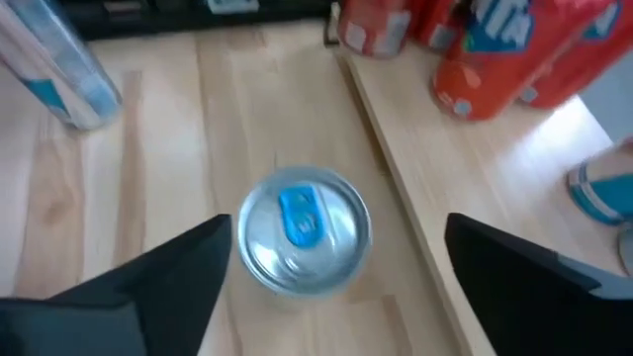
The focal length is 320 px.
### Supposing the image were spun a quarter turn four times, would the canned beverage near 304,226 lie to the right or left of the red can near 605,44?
left

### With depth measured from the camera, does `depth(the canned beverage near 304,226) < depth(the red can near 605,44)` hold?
yes

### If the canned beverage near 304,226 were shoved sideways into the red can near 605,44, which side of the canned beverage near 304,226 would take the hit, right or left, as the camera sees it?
right

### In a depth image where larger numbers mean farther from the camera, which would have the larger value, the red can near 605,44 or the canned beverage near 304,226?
the red can

